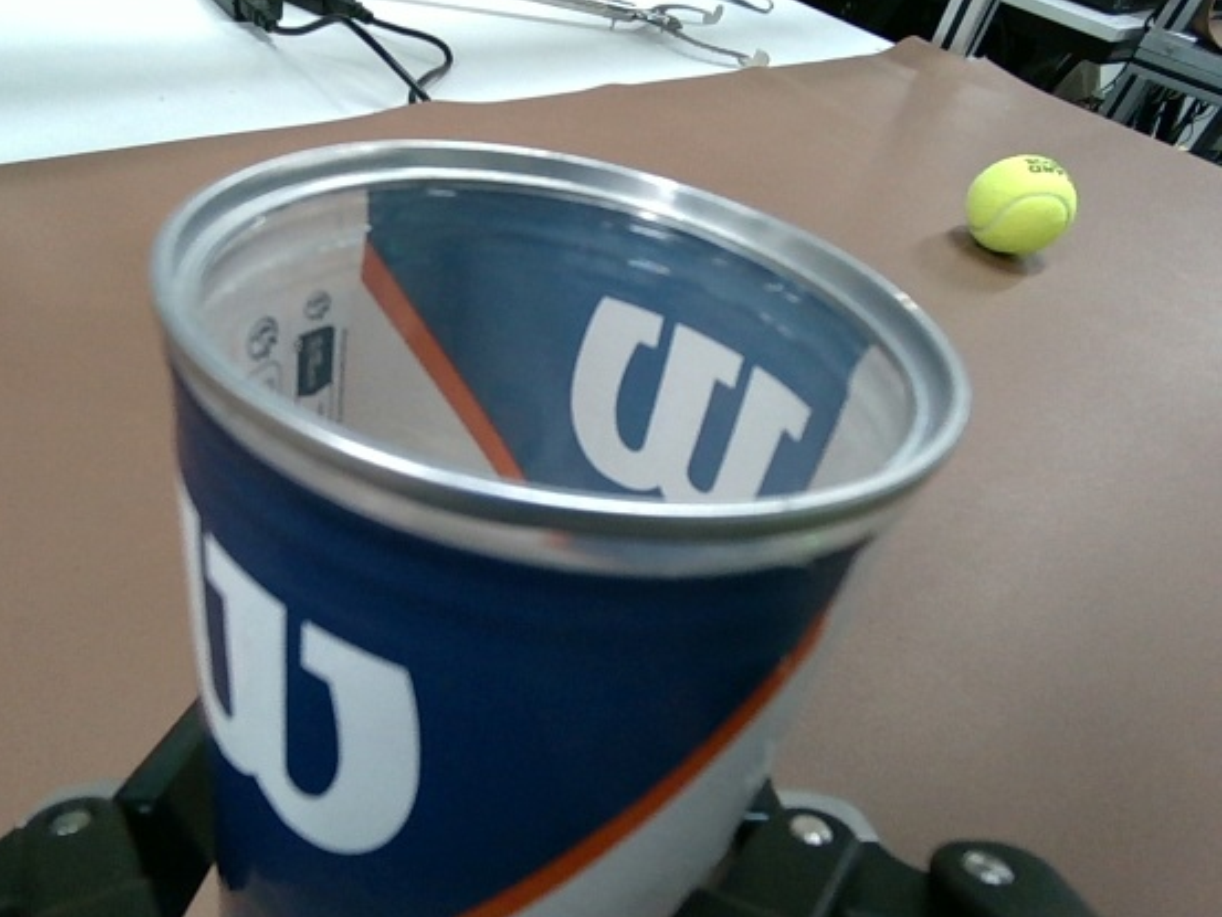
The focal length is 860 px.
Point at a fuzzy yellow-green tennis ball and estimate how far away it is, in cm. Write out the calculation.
Pixel: (1024, 197)
Edge pixels: (998, 161), (1042, 248)
Apparent size = √((1042 − 998)² + (248 − 161)²) = 97 px
Physical size ≈ 6.7 cm
Depth = focal length × physical size / apparent size = 860 × 6.7 / 97 = 59.4 cm
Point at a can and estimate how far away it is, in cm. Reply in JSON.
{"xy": [551, 436], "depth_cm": 16.0}
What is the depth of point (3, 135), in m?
0.522
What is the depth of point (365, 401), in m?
0.147
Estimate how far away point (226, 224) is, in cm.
11.9
